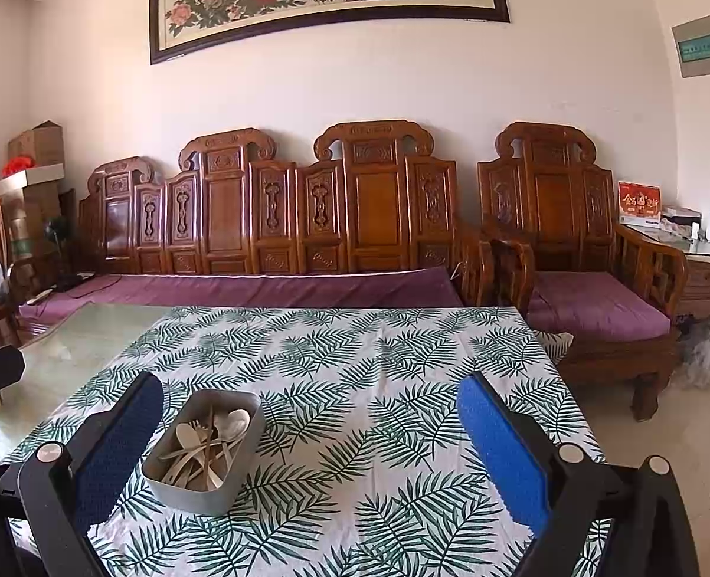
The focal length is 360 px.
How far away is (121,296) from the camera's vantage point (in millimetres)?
1386

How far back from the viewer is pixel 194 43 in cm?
138.0

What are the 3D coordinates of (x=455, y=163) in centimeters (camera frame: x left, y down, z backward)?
(-43.6, -52.1, -144.3)

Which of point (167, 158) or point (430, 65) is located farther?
point (167, 158)

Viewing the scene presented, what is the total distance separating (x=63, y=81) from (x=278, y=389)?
96.27 inches

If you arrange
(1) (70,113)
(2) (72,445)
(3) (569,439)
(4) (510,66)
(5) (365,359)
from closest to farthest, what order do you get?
(2) (72,445) → (3) (569,439) → (5) (365,359) → (4) (510,66) → (1) (70,113)

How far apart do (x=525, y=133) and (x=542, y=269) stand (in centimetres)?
59.4

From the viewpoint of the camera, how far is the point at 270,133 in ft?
5.047

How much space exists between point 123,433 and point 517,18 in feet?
6.231

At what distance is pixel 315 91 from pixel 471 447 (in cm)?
151.5

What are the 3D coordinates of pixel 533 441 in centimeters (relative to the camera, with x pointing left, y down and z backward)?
(-4.6, 3.9, -7.9)

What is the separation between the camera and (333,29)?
1338 millimetres

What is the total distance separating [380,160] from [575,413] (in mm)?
1260

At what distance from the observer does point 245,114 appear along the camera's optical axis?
1.516m

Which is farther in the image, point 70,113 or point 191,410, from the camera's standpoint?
point 70,113

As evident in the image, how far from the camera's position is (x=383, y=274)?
1497mm

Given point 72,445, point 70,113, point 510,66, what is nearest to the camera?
point 72,445

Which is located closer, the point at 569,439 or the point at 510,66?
the point at 569,439

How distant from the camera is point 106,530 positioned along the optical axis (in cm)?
30.4

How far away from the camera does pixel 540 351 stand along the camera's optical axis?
2.276 feet

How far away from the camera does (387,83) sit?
140.9 centimetres

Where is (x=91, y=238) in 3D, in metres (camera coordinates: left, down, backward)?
(1.535, -0.286, -1.716)
